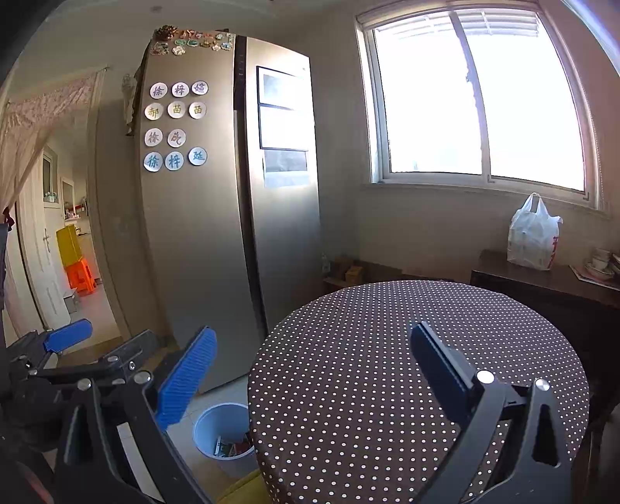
**Relative to the camera, is the point at (367, 289) farther off than the point at (177, 247)?
A) No B) Yes**
A

**How far is the point at (438, 217) to the point at (212, 287)?
A) 79.0 centimeters B) 121.0 centimeters C) 185.4 centimeters**
B

**The point at (484, 352) is it farther from camera than the point at (438, 217)?
A) Yes B) No**
B

**I'd like the distance from the camera to the point at (141, 95).
A) 118.9 centimeters B) 247.5 centimeters C) 57.1 centimeters**
C

**What's the distance from my viewpoint to the point at (205, 300)?
A) 93.8 centimeters B) 61.1 centimeters**
A

**please estimate depth for the point at (212, 287)
A) 154.7 centimeters B) 411.6 centimeters C) 94.8 centimeters D) 252.3 centimeters**
C

